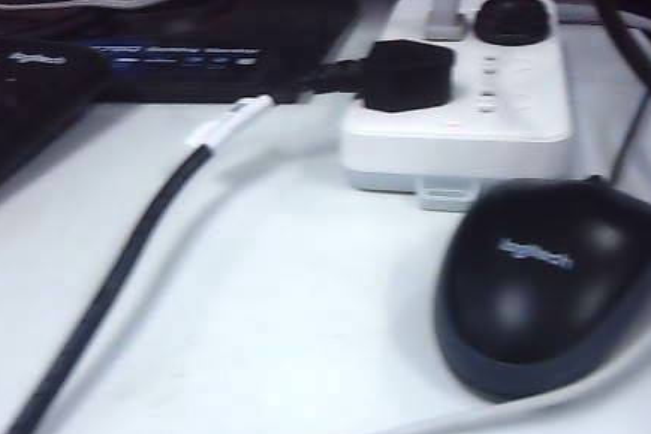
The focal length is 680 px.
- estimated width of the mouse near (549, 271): 59 millimeters
